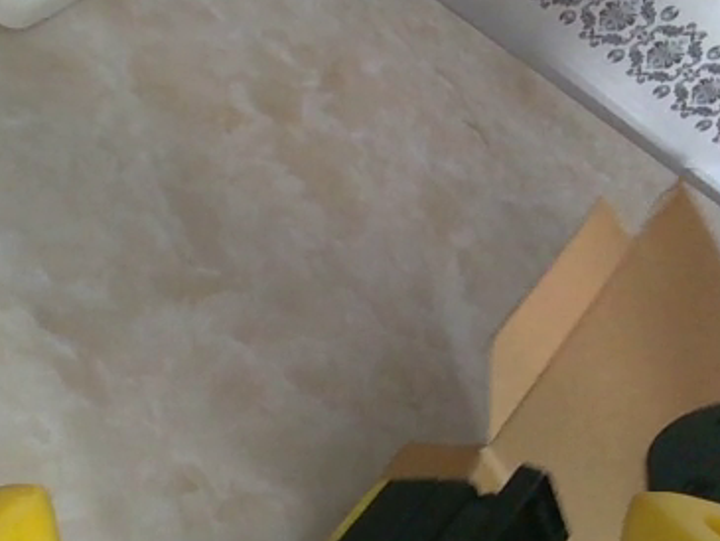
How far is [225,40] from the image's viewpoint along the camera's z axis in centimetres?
47.5

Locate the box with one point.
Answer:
(642, 340)

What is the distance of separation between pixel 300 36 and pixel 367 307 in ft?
0.64

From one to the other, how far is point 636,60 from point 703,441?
566 millimetres

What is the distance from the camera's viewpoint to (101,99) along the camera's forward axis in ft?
1.32

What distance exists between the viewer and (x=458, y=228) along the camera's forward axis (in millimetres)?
528

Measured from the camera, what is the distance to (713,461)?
183 mm

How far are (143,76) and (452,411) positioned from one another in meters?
0.26

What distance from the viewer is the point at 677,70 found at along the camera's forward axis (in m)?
0.69

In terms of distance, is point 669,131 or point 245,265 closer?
point 245,265

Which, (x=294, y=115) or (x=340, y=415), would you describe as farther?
(x=294, y=115)

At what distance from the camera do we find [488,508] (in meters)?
0.26

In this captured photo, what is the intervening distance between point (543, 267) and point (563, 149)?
0.13 meters

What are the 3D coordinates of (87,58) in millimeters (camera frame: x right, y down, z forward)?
(-147, -114, 409)

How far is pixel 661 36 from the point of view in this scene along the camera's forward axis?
26.03 inches

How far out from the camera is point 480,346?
49.2 centimetres

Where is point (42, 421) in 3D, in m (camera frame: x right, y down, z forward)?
(-0.133, 0.063, 0.322)

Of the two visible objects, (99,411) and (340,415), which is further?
(340,415)
